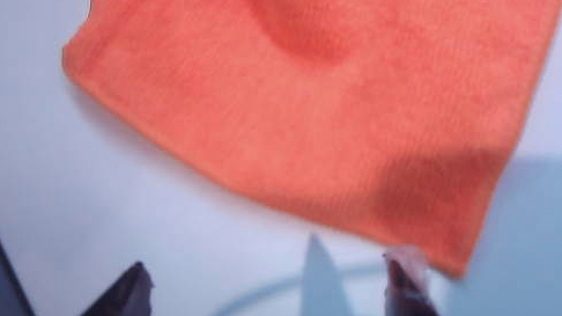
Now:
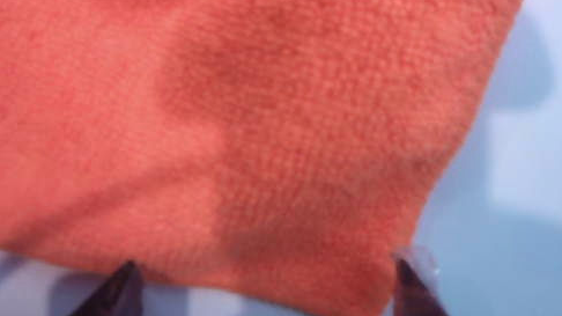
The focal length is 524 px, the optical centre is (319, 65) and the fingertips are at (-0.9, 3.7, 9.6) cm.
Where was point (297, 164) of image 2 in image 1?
[408, 144]
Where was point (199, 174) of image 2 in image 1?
[351, 152]
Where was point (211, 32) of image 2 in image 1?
[357, 77]
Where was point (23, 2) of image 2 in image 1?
[255, 64]
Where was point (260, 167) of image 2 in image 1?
[387, 145]
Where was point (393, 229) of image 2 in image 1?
[473, 203]
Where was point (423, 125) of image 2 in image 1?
[486, 127]
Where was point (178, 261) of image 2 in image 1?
[338, 202]
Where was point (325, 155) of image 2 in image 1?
[424, 139]
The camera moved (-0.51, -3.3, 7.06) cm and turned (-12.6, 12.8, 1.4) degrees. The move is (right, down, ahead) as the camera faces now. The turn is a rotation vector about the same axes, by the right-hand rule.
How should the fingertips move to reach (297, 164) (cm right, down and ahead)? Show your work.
Same point in image 1: (408, 144)
Lens distortion: small
Without the rotation = (408, 144) rotated by (12.6, -12.8, -1.4) degrees = (290, 27)
Parallax in y = 27 - 164 = -137 px
Pixels from centre = 27 - 65 = -38 px
Depth = (focal length * move down - pixels from centre * move ahead) / parallax = (524 * (-3.3) - (-38) * 7.06) / (-137) = (-1729.2 - (-268.28)) / (-137) = -1460.92 / (-137) = 10.7 cm
Right of the camera = (x - centre x) * depth / focal length = (297 - 319) * 10.7 / 524 = -0.4 cm
Down from the camera = (y - centre y) * depth / focal length = (164 - 65) * 10.7 / 524 = 2.0 cm
From the fingertips = (right, down, depth) - fingertips = (-0.4, 2.0, 10.7) - (-0.9, 3.7, 9.6) = (0.5, -1.7, 1.1) cm
Would closing now pinch that exact spot? no
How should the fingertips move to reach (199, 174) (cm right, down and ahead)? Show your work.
Same point in image 1: (351, 152)
Lens distortion: small
Without the rotation = (351, 152) rotated by (12.6, -12.8, -1.4) degrees = (234, 36)
Parallax in y = 36 - 174 = -138 px
Pixels from centre = 36 - 65 = -29 px
Depth = (focal length * move down - pixels from centre * move ahead) / parallax = (524 * (-3.3) - (-29) * 7.06) / (-138) = (-1729.2 - (-204.74)) / (-138) = -1524.46 / (-138) = 11.0 cm
Right of the camera = (x - centre x) * depth / focal length = (199 - 319) * 11.0 / 524 = -2.5 cm
Down from the camera = (y - centre y) * depth / focal length = (174 - 65) * 11.0 / 524 = 2.3 cm
From the fingertips = (right, down, depth) - fingertips = (-2.5, 2.3, 11.0) - (-0.9, 3.7, 9.6) = (-1.6, -1.4, 1.4) cm
Would closing now pinch that exact spot? no
